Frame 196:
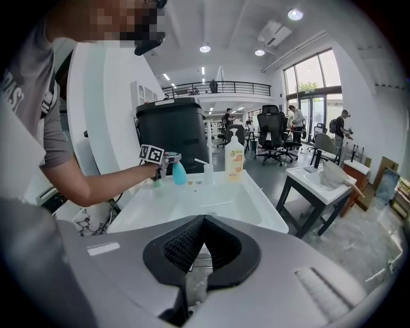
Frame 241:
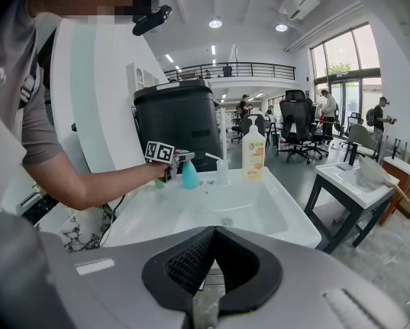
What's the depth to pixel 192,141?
76 centimetres
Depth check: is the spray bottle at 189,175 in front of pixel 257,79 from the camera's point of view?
Yes
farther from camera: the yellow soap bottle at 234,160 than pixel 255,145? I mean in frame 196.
No
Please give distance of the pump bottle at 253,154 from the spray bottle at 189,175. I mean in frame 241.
32 centimetres
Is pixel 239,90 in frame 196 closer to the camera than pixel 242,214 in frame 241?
No
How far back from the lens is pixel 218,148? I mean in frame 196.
366 centimetres
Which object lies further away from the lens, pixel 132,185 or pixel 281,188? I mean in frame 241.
Pixel 281,188
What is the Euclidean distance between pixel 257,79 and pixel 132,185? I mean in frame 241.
709 centimetres
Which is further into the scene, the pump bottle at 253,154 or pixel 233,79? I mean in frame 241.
Pixel 233,79
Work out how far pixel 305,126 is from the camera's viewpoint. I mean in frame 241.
143 centimetres
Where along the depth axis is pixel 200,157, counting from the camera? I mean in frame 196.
83 centimetres
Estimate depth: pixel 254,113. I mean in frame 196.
641 centimetres
